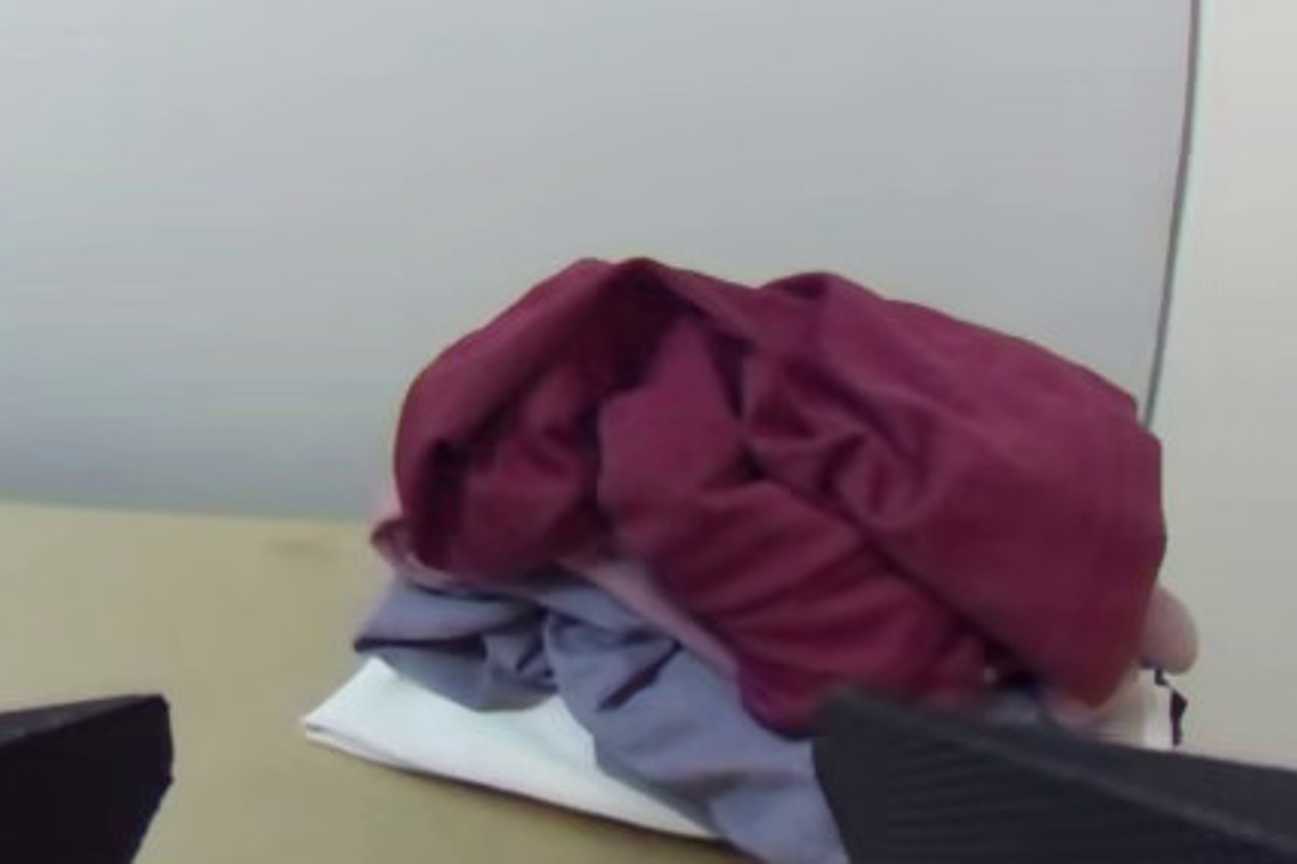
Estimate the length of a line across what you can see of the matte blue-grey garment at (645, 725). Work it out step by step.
Real size ≈ 4.1 cm
Opposite edges: (615, 776), (690, 652)
Size in pixels = √((690 - 615)² + (776 - 652)²) = 145 px
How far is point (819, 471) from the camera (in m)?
0.268
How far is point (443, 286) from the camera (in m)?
0.594
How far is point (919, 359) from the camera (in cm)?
28.8
